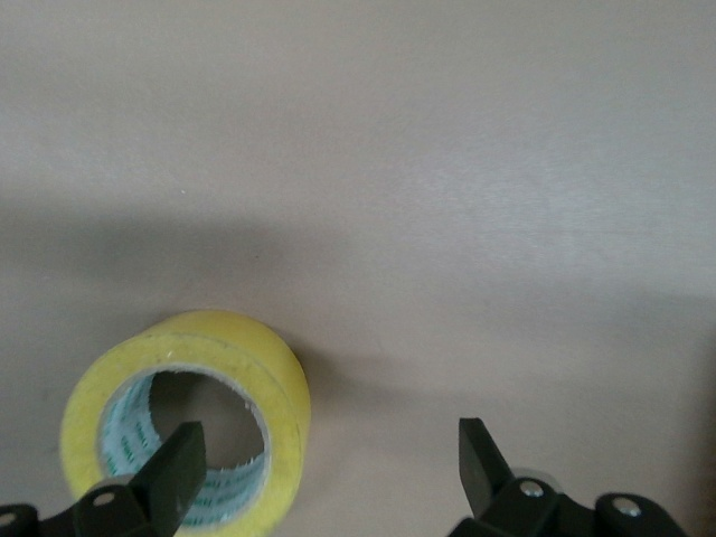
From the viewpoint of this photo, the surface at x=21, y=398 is 22.9 cm away.
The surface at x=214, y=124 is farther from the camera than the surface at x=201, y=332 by 3.4 cm.
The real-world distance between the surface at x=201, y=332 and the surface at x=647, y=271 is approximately 23.1 cm.
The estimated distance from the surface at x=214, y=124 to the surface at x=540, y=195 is 17.3 cm.
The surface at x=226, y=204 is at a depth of 22.2 cm.
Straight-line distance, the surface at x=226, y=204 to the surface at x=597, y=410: 23.2 cm.
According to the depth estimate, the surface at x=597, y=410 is 24.1 cm from the camera.
